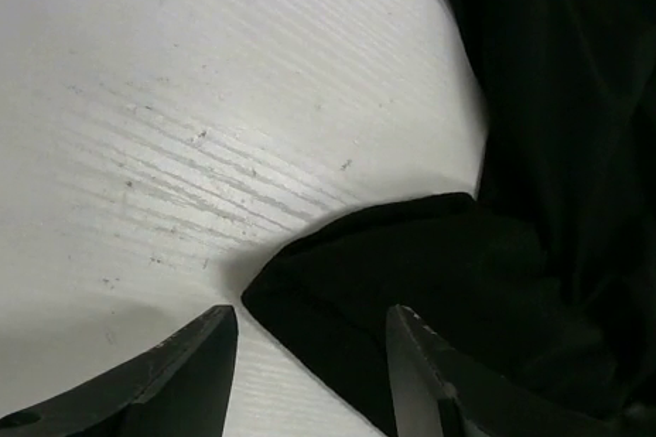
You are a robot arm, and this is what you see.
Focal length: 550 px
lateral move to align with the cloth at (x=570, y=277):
Right by 11.6 centimetres.
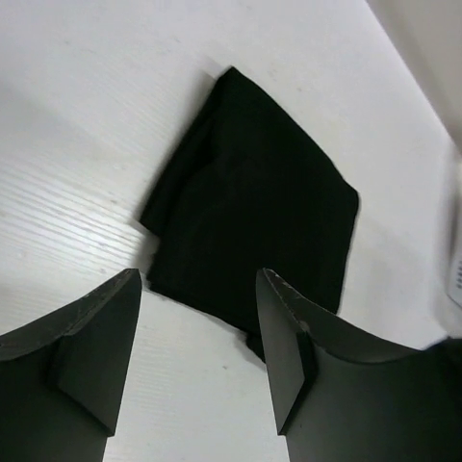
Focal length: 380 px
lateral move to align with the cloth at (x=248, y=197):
Right by 3.9 centimetres.
